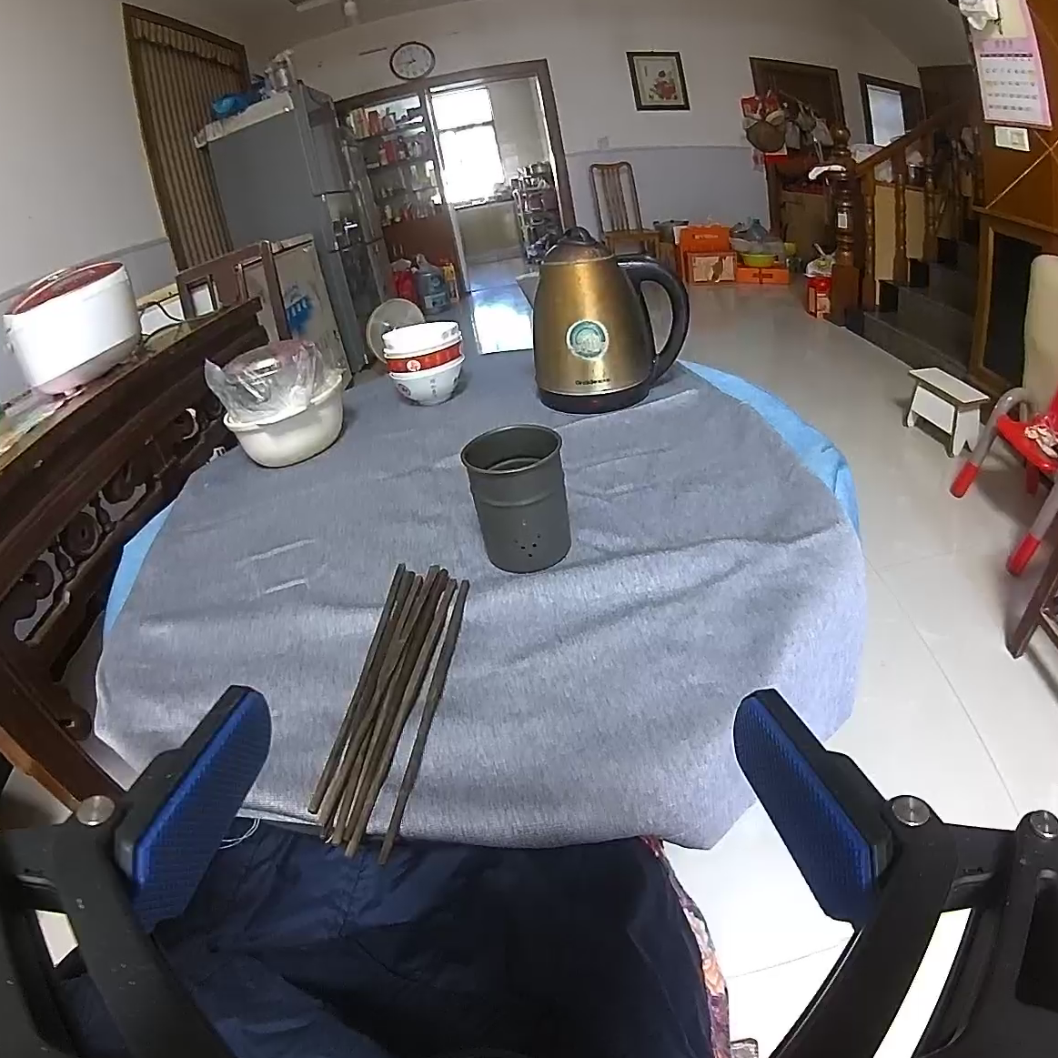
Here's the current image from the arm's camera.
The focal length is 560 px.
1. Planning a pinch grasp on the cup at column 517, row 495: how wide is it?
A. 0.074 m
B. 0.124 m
A. 0.074 m
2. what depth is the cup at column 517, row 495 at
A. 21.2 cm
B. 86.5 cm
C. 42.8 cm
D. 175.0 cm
C. 42.8 cm
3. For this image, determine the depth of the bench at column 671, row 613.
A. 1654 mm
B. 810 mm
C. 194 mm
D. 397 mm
D. 397 mm
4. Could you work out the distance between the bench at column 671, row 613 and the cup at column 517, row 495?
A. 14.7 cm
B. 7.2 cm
A. 14.7 cm
